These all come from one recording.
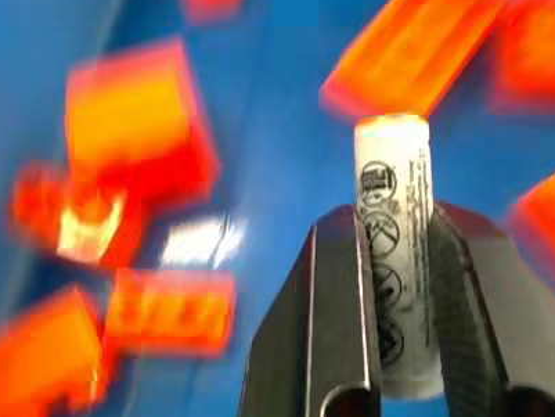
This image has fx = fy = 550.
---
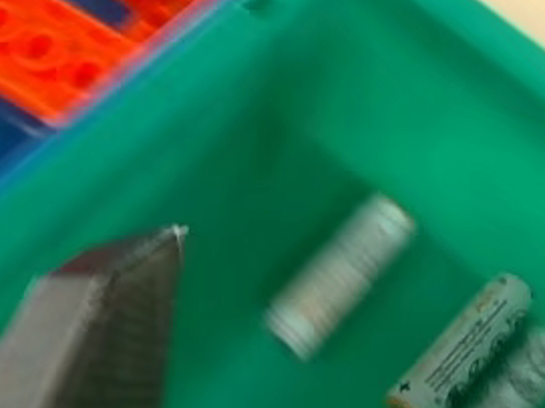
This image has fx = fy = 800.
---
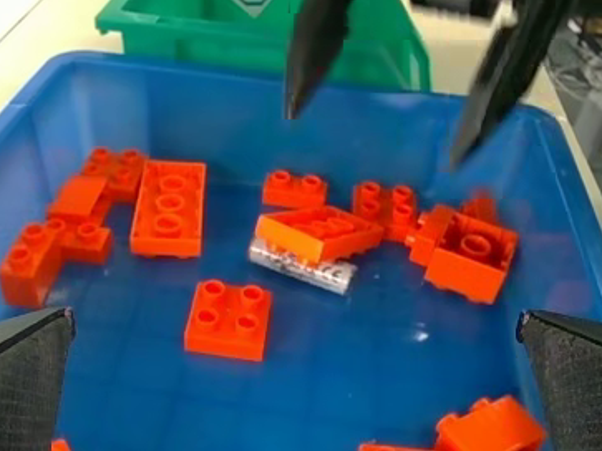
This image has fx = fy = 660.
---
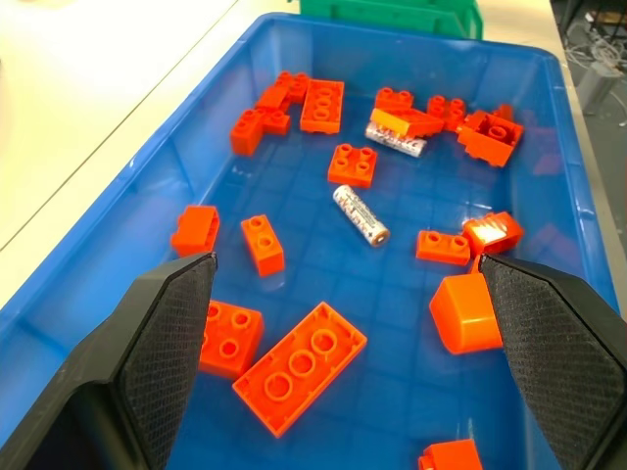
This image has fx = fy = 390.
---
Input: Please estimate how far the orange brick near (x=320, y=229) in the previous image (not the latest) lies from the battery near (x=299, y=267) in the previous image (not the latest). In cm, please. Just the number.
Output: 1.8
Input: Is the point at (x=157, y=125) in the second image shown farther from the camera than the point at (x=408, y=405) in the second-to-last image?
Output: No.
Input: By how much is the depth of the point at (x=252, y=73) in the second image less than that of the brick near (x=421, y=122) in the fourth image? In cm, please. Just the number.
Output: 10.1
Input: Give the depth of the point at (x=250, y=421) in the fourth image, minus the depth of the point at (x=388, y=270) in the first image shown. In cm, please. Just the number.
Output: 8.7
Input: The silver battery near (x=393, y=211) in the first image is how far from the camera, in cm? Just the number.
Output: 9.4
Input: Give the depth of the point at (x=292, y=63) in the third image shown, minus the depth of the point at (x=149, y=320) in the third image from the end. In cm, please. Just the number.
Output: 17.9
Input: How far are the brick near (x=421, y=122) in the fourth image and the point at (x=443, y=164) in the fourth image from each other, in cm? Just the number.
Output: 3.5
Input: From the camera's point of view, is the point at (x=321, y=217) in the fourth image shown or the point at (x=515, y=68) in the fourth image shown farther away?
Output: point at (x=515, y=68) in the fourth image shown
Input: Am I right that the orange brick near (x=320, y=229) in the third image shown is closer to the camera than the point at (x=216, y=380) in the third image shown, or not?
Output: No.
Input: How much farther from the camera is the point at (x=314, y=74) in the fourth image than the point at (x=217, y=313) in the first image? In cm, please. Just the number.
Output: 18.4
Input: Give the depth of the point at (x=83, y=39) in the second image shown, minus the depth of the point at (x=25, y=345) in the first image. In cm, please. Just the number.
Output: 6.3
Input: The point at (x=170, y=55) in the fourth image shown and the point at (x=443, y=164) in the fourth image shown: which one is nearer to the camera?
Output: point at (x=443, y=164) in the fourth image shown
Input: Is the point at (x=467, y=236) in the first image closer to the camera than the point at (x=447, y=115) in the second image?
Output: Yes.
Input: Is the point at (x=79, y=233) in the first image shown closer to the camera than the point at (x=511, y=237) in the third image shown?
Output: Yes.
